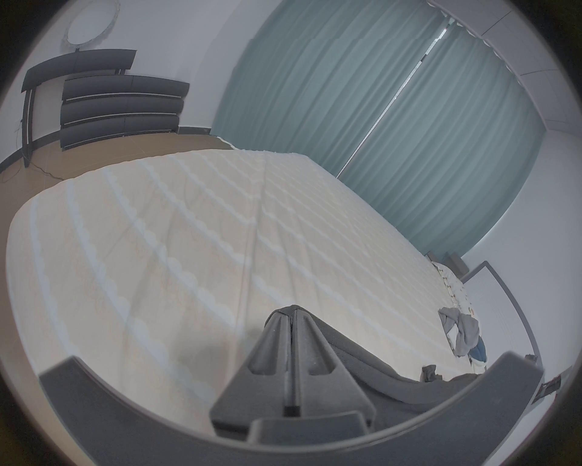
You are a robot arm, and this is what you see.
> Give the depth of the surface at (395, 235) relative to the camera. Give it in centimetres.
The distance between the lens and the surface at (395, 235) is 91.6 cm.
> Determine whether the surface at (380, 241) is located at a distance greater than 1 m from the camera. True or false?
false
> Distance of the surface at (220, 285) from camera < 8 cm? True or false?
false
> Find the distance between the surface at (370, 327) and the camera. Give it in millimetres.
The distance from the camera to the surface at (370, 327) is 254 mm.
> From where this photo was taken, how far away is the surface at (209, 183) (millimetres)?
From the viewpoint of this photo, the surface at (209, 183) is 313 mm away.
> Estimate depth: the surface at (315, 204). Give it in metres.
Looking through the camera, the surface at (315, 204) is about 0.522 m away.
